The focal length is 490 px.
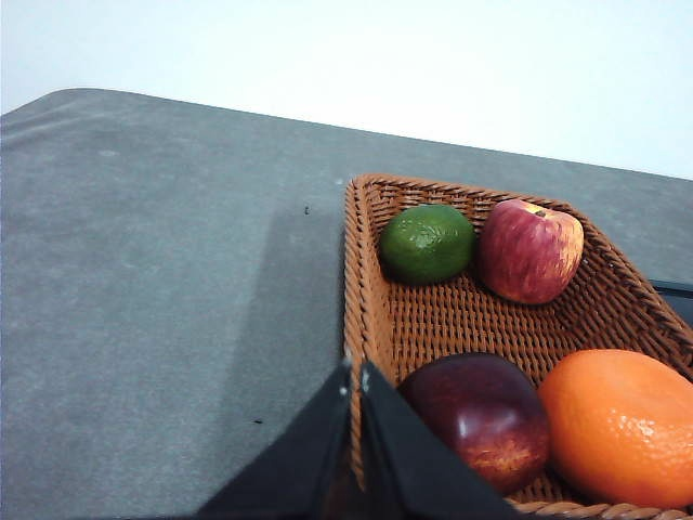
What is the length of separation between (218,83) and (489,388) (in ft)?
2.027

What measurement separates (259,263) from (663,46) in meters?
0.631

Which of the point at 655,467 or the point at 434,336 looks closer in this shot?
the point at 655,467

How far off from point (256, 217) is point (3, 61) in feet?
1.644

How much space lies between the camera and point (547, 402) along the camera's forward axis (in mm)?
231

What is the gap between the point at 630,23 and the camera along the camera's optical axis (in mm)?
647

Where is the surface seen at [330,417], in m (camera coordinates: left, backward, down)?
(0.006, -0.096, 0.031)

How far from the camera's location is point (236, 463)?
23.5 cm

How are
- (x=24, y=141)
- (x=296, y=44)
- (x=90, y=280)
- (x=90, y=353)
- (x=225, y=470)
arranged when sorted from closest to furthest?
(x=225, y=470)
(x=90, y=353)
(x=90, y=280)
(x=24, y=141)
(x=296, y=44)

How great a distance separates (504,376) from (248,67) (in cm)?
59.7

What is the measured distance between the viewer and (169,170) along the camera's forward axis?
498 millimetres

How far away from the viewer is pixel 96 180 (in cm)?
45.6

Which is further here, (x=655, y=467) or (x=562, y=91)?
(x=562, y=91)

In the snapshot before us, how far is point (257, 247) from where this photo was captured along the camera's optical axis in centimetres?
40.2

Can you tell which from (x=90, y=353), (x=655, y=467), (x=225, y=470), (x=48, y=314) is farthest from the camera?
(x=48, y=314)

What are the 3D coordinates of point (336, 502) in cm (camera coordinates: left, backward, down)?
(0.5, -9.4, 4.6)

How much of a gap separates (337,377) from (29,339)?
0.244 metres

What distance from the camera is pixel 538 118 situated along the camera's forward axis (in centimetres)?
71.6

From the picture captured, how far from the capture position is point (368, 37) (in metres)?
0.653

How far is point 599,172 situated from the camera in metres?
0.736

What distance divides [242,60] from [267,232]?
0.354m

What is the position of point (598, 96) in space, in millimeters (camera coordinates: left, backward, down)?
(-336, -701, -230)

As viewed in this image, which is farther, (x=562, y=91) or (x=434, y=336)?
(x=562, y=91)
